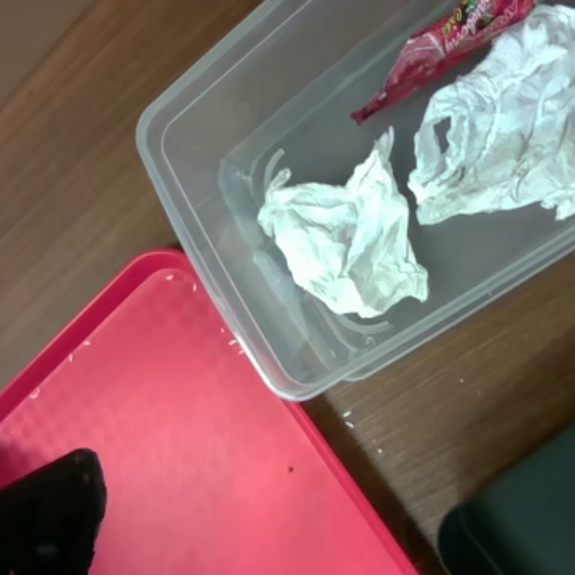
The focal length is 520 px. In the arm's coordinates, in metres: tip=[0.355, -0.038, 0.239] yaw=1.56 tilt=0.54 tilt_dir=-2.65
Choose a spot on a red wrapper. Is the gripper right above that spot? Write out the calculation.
Red wrapper: pixel (463, 31)
Spot straight below the gripper: (462, 356)
Gap right in the image: about 0.006 m
Gap up in the image: about 0.197 m
Image right, in the arm's axes = (cos(yaw), sin(yaw)) = (cos(1.56), sin(1.56)) = (0.011, 1.000)
Image up, in the arm's axes = (-sin(yaw), cos(yaw)) = (-1.000, 0.011)
Move = gap right * image right + gap up * image up = 0.006 * (0.011, 1.000) + 0.197 * (-1.000, 0.011) = (-0.197, 0.008) m
New position = tip + move = (0.355, -0.038) + (-0.197, 0.008) = (0.158, -0.030) m
Distance to move = sqrt((-0.197)^2 + 0.008^2) = 0.197 m
Lined up (within 0.02 m)? 0.197 >= 0.02, so no
